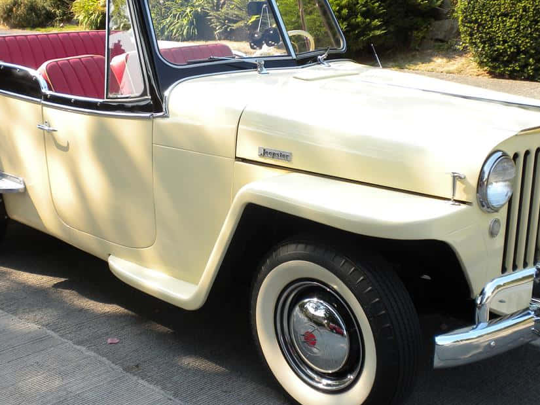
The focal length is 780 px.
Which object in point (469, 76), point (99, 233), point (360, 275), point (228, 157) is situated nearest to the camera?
point (360, 275)

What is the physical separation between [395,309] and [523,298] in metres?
0.54

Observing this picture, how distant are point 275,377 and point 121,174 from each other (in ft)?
4.23

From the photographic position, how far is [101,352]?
12.7 feet

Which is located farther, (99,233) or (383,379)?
(99,233)

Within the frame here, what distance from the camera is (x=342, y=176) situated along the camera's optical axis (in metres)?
3.16

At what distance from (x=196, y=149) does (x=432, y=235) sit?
1.26m

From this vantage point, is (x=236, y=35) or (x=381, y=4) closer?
(x=236, y=35)

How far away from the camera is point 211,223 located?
3.55 m

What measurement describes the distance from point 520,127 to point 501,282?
0.65 meters

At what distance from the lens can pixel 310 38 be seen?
4.46 metres

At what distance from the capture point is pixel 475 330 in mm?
2841

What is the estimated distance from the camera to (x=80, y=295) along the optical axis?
15.0 feet

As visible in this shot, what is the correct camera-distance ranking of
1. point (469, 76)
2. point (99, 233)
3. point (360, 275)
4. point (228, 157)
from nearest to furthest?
point (360, 275)
point (228, 157)
point (99, 233)
point (469, 76)

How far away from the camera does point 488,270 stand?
3.03 meters

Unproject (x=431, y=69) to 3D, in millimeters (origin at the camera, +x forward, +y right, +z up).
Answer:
(10892, 2244, 1847)

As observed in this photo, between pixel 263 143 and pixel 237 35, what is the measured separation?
40.9 inches

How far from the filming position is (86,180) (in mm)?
4104

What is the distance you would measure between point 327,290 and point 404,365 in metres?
0.43

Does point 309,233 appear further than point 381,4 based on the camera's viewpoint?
No

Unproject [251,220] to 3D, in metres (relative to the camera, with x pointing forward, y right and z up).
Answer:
(3.36, -0.08, -0.08)

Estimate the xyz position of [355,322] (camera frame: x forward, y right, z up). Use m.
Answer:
(3.06, 0.33, -0.47)

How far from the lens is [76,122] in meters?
4.09
